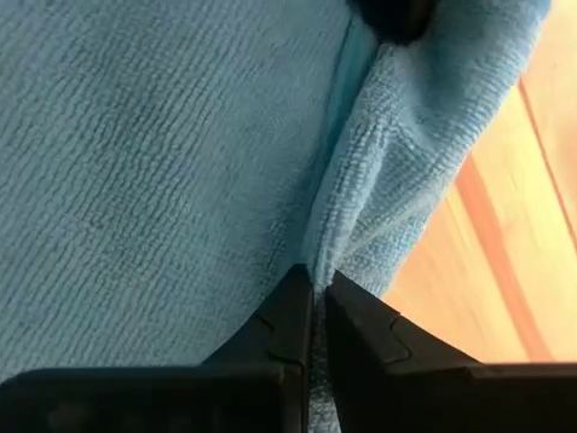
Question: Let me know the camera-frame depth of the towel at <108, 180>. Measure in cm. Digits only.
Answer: 9.4

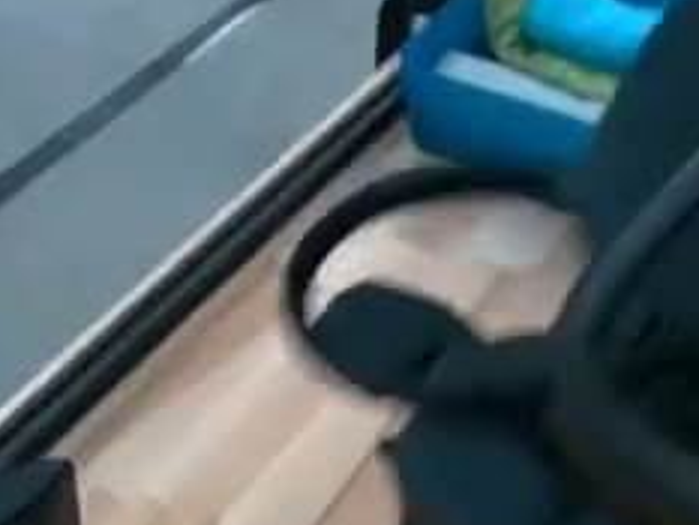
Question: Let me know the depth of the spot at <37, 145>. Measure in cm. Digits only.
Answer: 201.4

